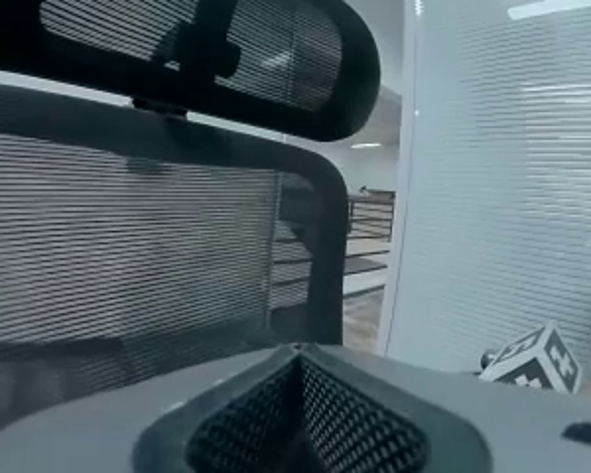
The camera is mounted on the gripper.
the depth at point (x=107, y=196), in mm?
Roughly 243 mm
What depth would a depth sensor at the camera report for point (x=322, y=316), in mm?
Roughly 421 mm
Estimate the camera's range to point (x=148, y=56). In mm, please.
Roughly 195 mm
depth of point (x=129, y=138)
In mm, please.
Roughly 252 mm
So how far away from us is point (x=440, y=140) in this picture, in mm?
Roughly 1005 mm
Compute the depth of point (x=408, y=203) in camera coordinates. In mm, please.
Roughly 1130 mm
